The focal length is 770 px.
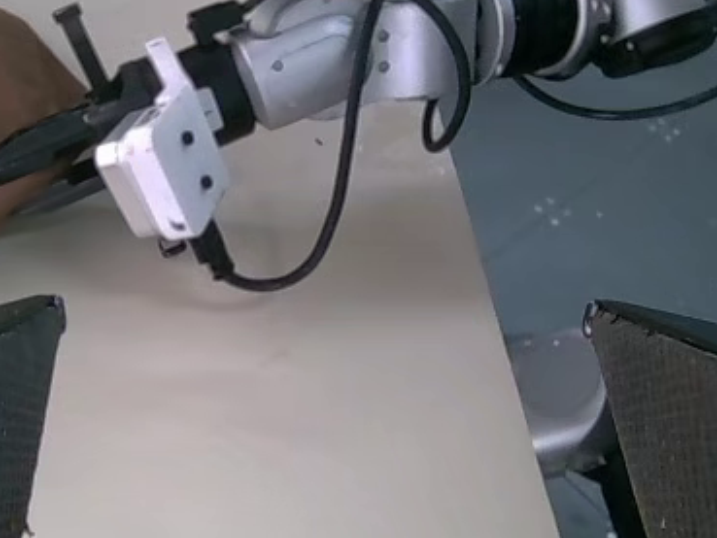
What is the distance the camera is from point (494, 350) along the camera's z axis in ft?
1.255

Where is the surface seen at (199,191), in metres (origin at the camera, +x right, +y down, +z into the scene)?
(-0.061, -0.030, 0.290)

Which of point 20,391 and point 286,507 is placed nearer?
point 20,391

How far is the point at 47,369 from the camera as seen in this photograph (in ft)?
0.305

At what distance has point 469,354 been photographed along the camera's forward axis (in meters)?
0.377

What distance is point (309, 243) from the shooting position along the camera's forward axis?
1.292ft

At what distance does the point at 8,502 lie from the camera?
0.079 metres

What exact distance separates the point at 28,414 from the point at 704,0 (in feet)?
1.278

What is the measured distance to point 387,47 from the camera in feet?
1.108

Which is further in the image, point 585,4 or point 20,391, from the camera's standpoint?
point 585,4

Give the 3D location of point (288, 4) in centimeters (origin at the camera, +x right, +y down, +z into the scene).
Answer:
(-3.1, -11.5, 33.1)

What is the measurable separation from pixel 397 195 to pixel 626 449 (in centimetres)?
34.5

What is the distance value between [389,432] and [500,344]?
0.083m

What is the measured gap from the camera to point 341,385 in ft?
1.125

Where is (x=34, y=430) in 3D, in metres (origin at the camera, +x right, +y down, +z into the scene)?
(-0.039, 0.019, 0.088)

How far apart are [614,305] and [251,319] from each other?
10.28 inches

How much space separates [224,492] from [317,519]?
0.123 feet

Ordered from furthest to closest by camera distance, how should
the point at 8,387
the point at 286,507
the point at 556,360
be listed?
the point at 556,360 → the point at 286,507 → the point at 8,387

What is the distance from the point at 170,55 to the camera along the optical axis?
30.0 centimetres

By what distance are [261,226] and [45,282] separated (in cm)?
11.2

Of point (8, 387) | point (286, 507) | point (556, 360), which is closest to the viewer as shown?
point (8, 387)

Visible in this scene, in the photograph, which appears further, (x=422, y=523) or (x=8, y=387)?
(x=422, y=523)

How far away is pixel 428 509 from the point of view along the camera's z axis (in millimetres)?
316
